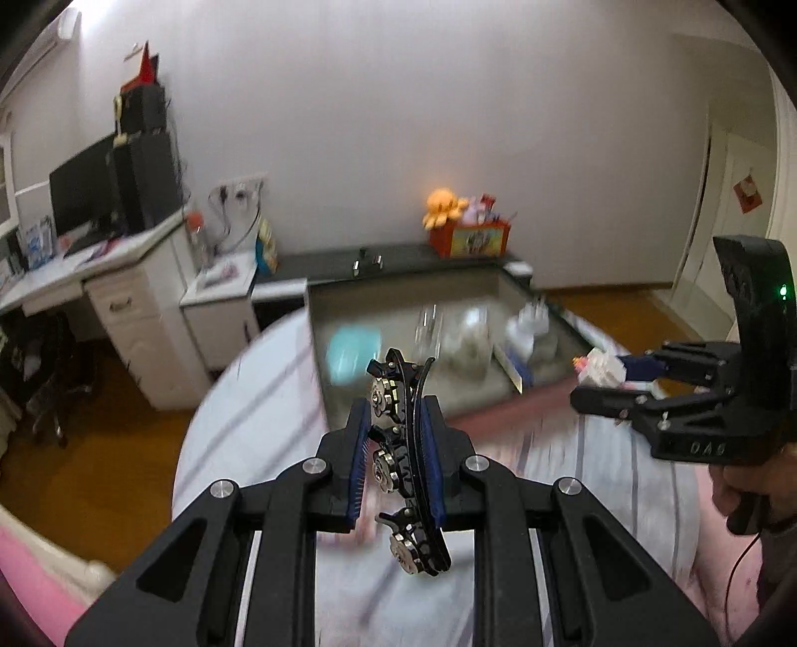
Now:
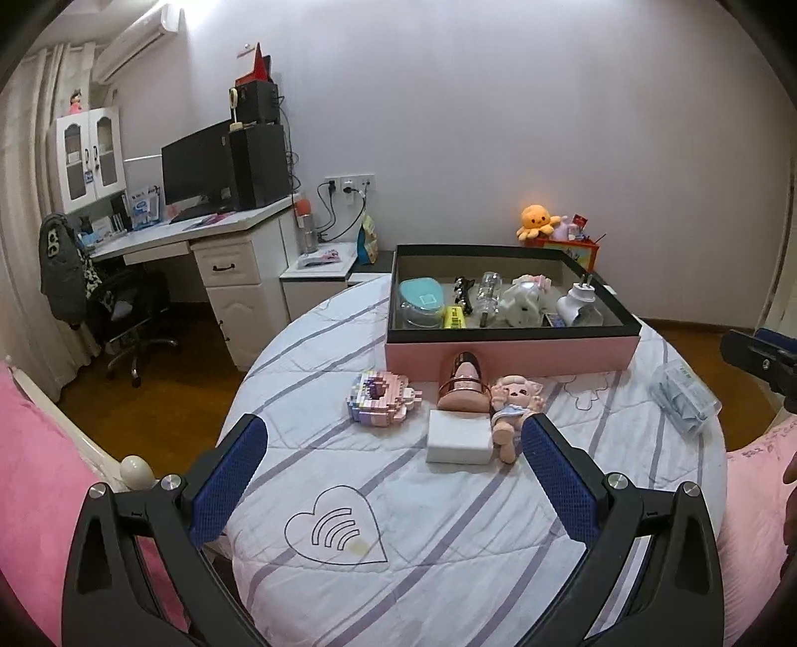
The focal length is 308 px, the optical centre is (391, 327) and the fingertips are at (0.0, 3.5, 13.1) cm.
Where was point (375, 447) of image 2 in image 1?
[354, 576]
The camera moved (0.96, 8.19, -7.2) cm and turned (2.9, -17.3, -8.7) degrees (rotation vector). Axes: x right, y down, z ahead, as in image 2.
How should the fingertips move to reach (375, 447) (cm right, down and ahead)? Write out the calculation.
Match in image 1: (354, 576)
Lens distortion: too large to triangulate
Depth ≈ 23.2 cm
Right of the camera ≈ -1.3 cm
Down from the camera ≈ 9.6 cm
From the fingertips = (right, down, depth) - fingertips = (-1.3, 9.6, 23.2) - (0.0, 3.5, 13.1) = (-1.3, 6.1, 10.1) cm
If I closed now, would that point be between the fingertips? no
